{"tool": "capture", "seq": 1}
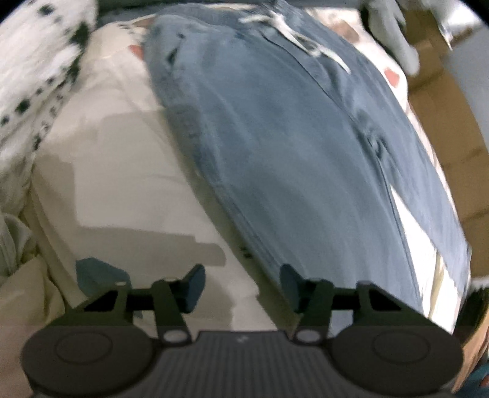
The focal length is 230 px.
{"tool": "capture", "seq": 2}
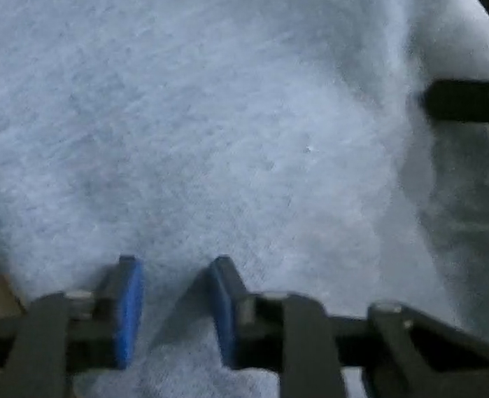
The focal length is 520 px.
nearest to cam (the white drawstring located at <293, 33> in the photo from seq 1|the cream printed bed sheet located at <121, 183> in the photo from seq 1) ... cream printed bed sheet
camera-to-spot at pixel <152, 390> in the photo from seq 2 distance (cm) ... 14.3
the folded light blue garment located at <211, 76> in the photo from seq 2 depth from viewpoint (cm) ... 17.0
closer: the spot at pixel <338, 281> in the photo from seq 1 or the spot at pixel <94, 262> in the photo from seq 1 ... spot at pixel <94, 262> in the photo from seq 1
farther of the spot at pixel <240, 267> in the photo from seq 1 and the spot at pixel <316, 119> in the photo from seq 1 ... spot at pixel <316, 119> in the photo from seq 1
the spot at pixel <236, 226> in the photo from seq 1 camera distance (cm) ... 19.8
